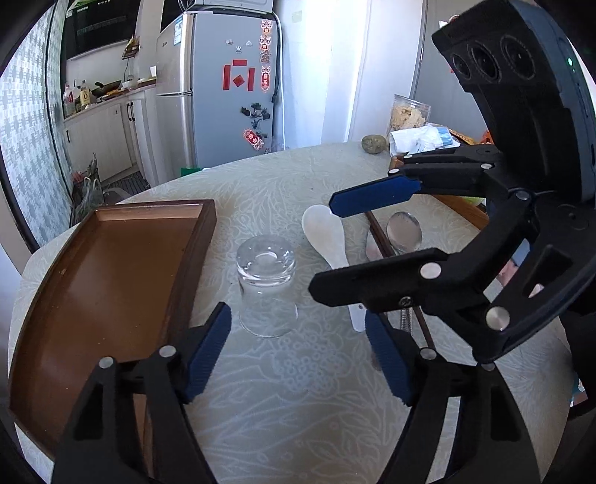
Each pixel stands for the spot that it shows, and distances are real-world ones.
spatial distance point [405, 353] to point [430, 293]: 0.028 m
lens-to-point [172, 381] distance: 0.060 m
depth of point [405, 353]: 0.073 m
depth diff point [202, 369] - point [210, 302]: -0.093 m
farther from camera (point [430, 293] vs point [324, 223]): Point [324, 223]
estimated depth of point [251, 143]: 0.868 m
